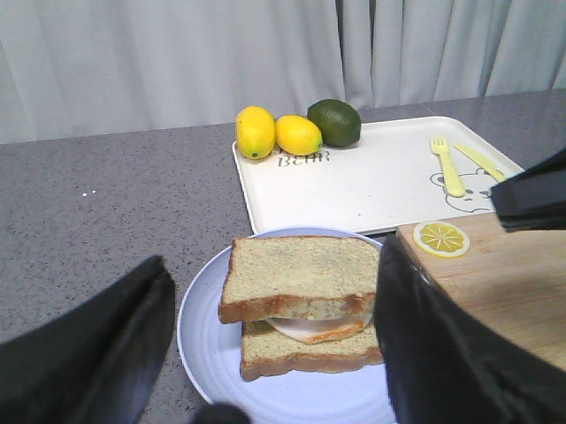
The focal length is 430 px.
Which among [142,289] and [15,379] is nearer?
[15,379]

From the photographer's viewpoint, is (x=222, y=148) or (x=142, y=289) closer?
(x=142, y=289)

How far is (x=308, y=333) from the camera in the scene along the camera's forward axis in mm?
352

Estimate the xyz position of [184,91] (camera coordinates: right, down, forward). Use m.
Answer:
(-0.163, -0.166, 0.713)

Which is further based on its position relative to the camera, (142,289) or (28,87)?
(28,87)

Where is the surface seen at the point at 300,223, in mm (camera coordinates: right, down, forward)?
(20, 38, 518)

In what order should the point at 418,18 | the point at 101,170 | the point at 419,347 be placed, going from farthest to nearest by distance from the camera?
the point at 418,18
the point at 101,170
the point at 419,347

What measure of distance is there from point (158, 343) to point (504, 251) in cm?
43.3

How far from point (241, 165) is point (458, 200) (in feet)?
0.977

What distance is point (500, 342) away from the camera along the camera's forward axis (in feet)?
0.249

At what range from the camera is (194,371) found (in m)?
0.329

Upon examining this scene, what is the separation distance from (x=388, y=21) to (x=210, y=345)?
23.38 inches

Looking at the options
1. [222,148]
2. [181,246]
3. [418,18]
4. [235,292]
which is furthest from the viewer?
[418,18]

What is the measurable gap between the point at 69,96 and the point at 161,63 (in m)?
0.150

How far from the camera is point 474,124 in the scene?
0.744 meters

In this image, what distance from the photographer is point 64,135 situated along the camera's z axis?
709 mm

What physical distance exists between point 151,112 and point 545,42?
2.382ft

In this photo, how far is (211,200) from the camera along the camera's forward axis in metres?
0.564

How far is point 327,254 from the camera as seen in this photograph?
391mm

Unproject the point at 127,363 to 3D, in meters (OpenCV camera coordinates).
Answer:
(-0.031, 0.034, 0.086)

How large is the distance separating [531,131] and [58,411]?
80.2 cm

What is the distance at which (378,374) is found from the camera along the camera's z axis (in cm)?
35.2

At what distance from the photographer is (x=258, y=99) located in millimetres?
753
